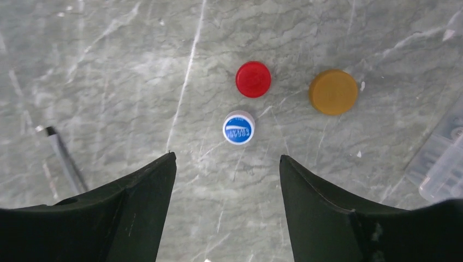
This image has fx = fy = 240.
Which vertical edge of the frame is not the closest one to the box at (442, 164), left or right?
left
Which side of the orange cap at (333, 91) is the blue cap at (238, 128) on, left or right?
left
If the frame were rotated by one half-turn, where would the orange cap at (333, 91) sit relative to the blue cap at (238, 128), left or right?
left
